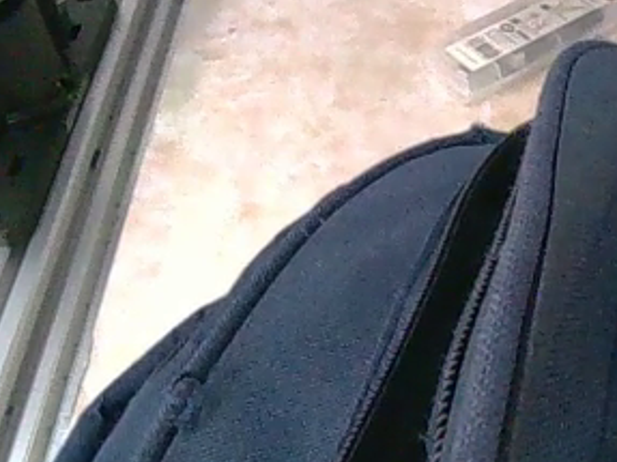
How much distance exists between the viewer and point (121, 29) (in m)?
0.530

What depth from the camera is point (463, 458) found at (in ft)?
0.270

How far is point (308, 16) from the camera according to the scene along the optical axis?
52.2 cm

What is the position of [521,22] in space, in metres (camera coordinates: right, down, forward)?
(0.119, -0.117, 0.467)

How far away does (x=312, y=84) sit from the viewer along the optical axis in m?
0.477

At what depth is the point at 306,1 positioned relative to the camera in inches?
20.96

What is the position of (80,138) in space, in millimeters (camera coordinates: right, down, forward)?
(-117, -48, 466)

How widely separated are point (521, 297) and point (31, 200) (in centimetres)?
36.2

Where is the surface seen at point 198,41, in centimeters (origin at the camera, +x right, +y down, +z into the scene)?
(-6.2, -11.0, 51.5)

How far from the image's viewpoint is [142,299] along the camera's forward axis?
0.388 meters

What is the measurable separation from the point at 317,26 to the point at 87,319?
226 mm

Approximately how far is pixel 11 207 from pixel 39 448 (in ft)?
0.422

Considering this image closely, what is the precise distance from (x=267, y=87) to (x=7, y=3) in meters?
0.133

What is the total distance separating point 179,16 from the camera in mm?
543

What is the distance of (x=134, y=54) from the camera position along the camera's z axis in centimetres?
52.1

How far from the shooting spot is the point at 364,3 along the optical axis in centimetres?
52.5

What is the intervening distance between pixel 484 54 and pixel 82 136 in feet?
0.712
